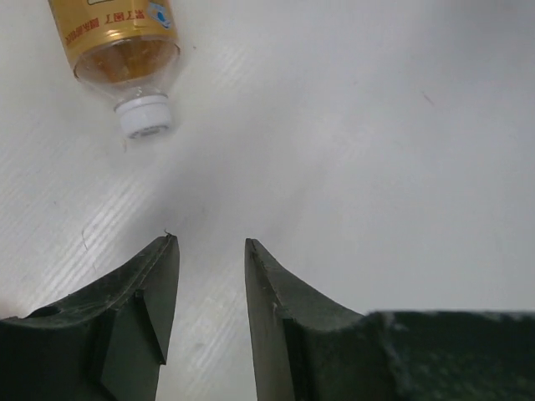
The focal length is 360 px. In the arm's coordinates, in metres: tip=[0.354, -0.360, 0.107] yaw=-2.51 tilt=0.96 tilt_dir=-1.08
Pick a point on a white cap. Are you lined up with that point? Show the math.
White cap: at (144, 113)
Spot straight below the gripper: (187, 237)
Gap right in the picture ≈ -0.030 m
Gap up in the picture ≈ 0.075 m
Picture right, in the arm's axes = (cos(yaw), sin(yaw)) = (cos(-2.51), sin(-2.51)) = (-0.807, -0.590)
Picture up, in the arm's axes = (-sin(yaw), cos(yaw)) = (0.590, -0.807)
Move = gap right · picture right + gap up · picture up = -0.030 · (-0.807, -0.590) + 0.075 · (0.590, -0.807) = (0.068, -0.043) m
Target = tip + move = (0.354, -0.360) + (0.068, -0.043) = (0.422, -0.403) m
Distance to move = √(0.068² + (-0.043)²) = 0.080 m
Lined up (within 0.02 m)? 0.080 ≥ 0.02, so no
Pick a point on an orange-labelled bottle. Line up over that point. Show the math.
Orange-labelled bottle: at (119, 32)
Spot straight below the gripper: (187, 237)
Gap right in the picture ≈ -0.042 m
Gap up in the picture ≈ 0.108 m
Picture right, in the arm's axes = (cos(yaw), sin(yaw)) = (cos(-2.51), sin(-2.51)) = (-0.807, -0.590)
Picture up, in the arm's axes = (-sin(yaw), cos(yaw)) = (0.590, -0.807)
Move = gap right · picture right + gap up · picture up = -0.042 · (-0.807, -0.590) + 0.108 · (0.590, -0.807) = (0.098, -0.062) m
Target = tip + move = (0.354, -0.360) + (0.098, -0.062) = (0.452, -0.422) m
Distance to move = √(0.098² + (-0.062)²) = 0.116 m
Lined up before the move (within 0.02 m)? 0.116 ≥ 0.02, so no
